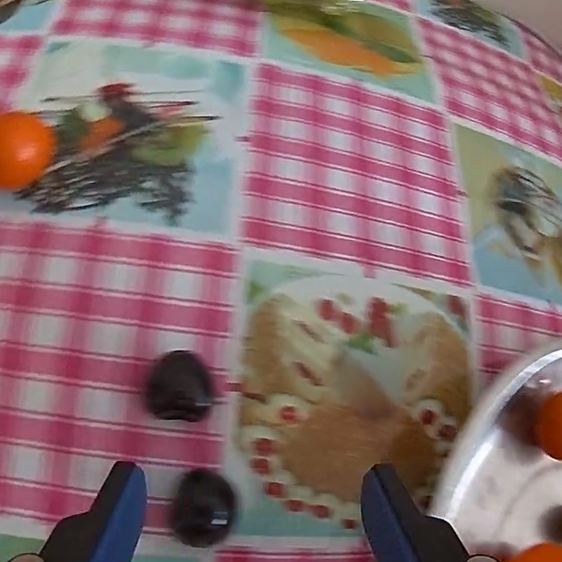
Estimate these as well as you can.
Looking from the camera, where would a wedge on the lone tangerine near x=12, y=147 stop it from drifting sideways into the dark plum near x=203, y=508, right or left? right
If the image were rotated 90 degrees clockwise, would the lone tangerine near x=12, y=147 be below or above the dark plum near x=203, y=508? above
